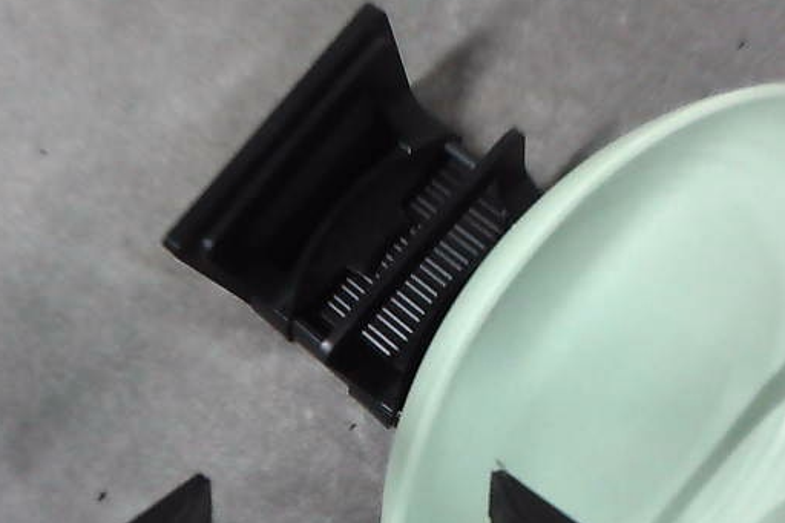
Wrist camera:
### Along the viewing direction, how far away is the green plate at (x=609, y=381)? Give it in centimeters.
In camera coordinates, the green plate at (x=609, y=381) has a depth of 20.8 centimeters.

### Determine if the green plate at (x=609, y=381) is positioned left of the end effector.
No.

